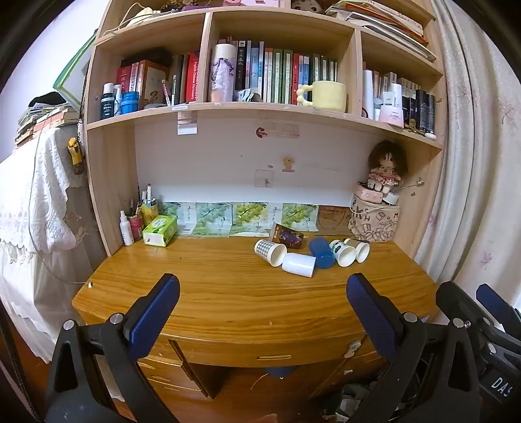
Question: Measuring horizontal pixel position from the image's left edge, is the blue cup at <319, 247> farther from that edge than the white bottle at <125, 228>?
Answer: Yes.

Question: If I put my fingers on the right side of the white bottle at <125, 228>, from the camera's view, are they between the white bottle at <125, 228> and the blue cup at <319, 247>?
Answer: Yes.

